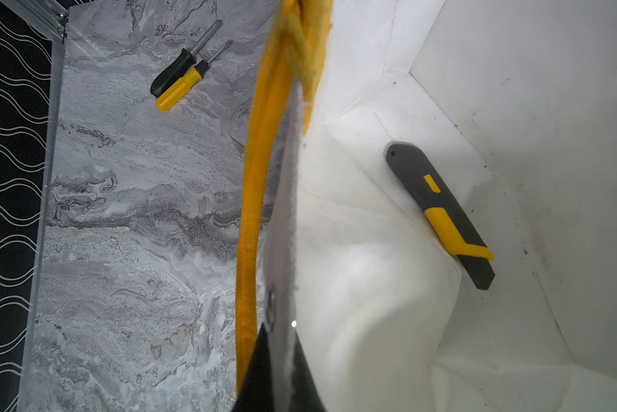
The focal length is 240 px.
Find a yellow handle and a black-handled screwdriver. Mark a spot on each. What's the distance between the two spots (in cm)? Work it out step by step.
Yellow handle: pixel (184, 83), depth: about 33.4 cm
Black-handled screwdriver: pixel (184, 61), depth: about 33.8 cm
Difference across the image: about 3.2 cm
Depth difference = 33.8 - 33.4 = 0.4 cm
Straight-line distance = sqrt(difference across the image^2 + depth difference^2) = sqrt(3.2^2 + 0.4^2) = 3.2 cm
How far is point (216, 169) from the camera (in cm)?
31.7
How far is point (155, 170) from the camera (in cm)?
33.1
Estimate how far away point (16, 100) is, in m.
0.379
